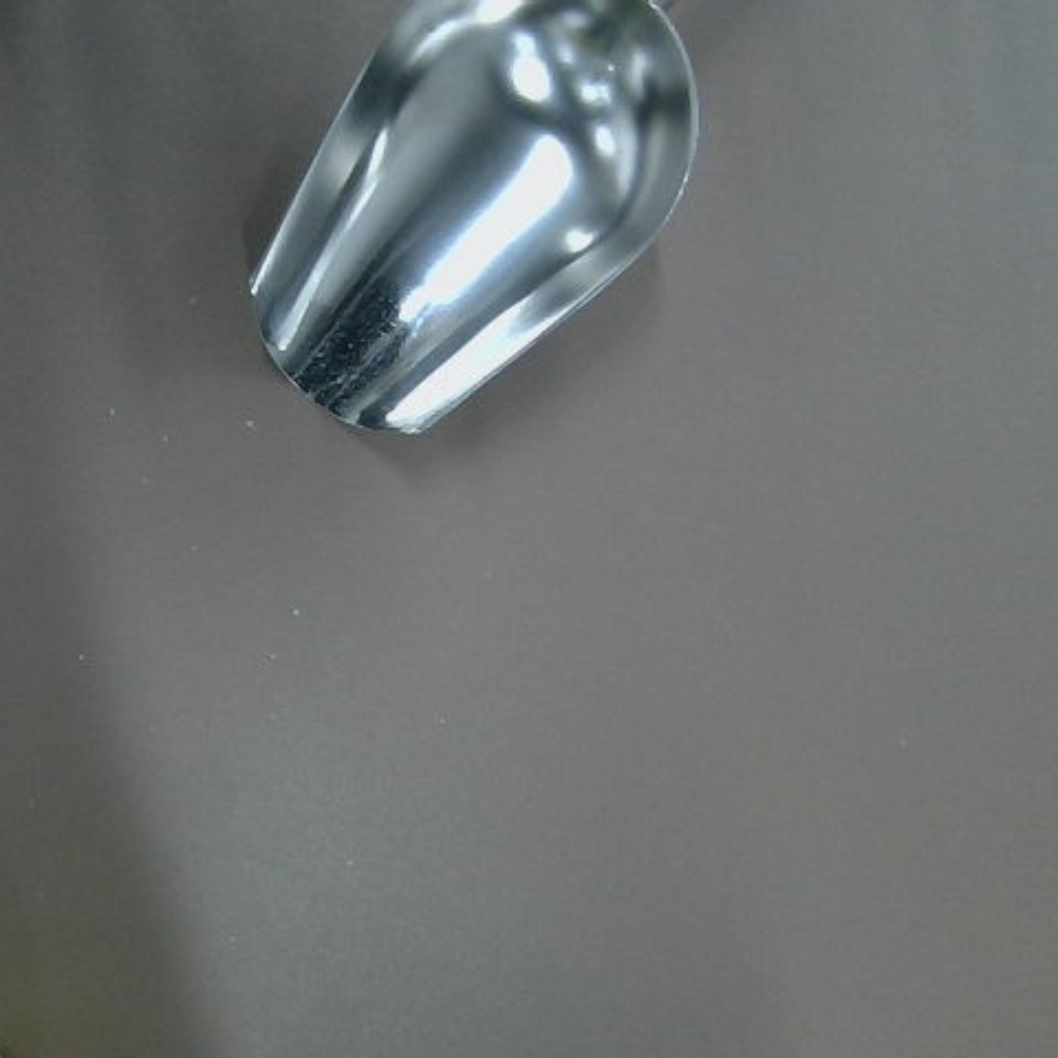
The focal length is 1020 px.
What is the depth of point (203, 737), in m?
0.34
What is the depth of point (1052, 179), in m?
0.35
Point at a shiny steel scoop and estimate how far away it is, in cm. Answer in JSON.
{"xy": [479, 210], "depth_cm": 31.3}
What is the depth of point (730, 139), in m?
0.34
